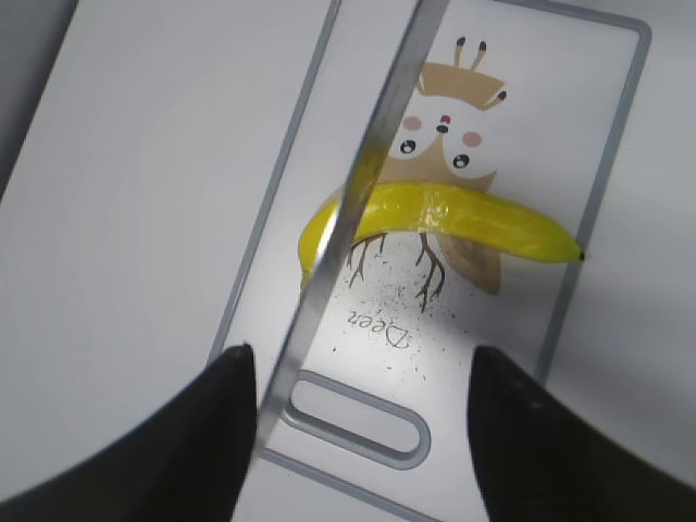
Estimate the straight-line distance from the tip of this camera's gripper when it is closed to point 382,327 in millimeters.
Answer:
252

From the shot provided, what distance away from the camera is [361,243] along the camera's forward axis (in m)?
0.376

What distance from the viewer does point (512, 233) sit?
33.2cm

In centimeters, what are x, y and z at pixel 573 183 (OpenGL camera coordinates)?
(14.9, 4.1, -36.0)

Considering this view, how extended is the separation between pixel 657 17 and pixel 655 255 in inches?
6.22

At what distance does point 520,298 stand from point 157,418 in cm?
30.6

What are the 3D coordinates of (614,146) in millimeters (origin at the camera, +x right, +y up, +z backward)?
(174, 65, -357)

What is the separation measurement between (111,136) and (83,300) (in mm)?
130

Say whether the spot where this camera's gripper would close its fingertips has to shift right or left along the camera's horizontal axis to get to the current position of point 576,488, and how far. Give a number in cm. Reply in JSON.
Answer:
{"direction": "right", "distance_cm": 2.6}

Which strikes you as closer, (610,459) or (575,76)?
(610,459)

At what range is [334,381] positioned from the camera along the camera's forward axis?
1.226ft

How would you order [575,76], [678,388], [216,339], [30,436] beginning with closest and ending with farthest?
1. [678,388]
2. [575,76]
3. [216,339]
4. [30,436]

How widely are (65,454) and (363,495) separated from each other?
0.760ft

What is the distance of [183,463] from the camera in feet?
0.250

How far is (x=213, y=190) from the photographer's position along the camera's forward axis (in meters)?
0.404

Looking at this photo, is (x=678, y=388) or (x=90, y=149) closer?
(x=678, y=388)

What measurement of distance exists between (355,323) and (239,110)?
182 millimetres

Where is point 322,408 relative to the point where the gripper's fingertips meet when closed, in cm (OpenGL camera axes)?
(-2.3, -8.3, -25.8)

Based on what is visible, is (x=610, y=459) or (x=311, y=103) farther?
(x=311, y=103)

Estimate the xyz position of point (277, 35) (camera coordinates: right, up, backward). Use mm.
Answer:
(-56, 157, -403)

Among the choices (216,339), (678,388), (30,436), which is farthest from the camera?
(30,436)

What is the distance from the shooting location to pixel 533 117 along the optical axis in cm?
36.6

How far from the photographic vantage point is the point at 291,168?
392 millimetres

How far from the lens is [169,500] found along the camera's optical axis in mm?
70

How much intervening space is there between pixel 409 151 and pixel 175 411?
310 millimetres

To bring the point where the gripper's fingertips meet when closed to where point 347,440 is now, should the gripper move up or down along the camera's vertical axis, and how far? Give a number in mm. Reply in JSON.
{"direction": "down", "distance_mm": 104}

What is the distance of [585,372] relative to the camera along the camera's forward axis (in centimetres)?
35.1
